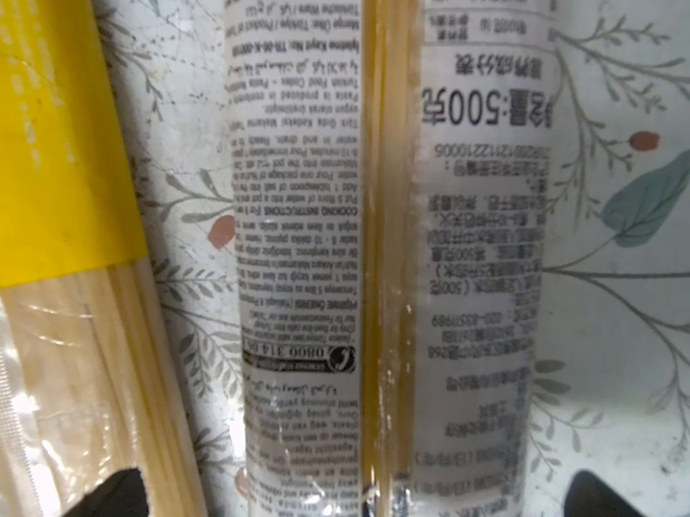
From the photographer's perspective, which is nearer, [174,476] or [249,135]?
[249,135]

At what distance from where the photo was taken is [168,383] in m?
0.130

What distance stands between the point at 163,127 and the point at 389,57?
7.3 centimetres

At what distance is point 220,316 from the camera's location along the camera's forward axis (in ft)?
0.455

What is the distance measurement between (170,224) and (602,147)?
0.133 metres

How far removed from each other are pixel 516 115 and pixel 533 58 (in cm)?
1.3

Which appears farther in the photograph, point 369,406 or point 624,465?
point 624,465

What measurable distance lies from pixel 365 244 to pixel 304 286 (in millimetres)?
18

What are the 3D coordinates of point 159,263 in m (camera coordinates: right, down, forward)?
(-0.059, 0.002, 0.137)

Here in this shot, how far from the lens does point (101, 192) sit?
0.117 meters

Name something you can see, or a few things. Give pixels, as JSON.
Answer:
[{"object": "clear bag", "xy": [301, 212]}]

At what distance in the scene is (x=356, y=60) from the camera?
0.101m

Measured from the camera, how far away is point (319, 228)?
10.6 cm

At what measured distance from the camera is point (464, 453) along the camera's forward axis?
11.1 centimetres

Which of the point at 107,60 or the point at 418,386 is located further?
the point at 107,60

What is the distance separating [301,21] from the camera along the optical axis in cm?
10.1

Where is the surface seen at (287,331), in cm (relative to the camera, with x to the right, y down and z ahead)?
(-1.5, 1.7, 10.9)

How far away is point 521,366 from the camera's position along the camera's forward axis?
113 millimetres
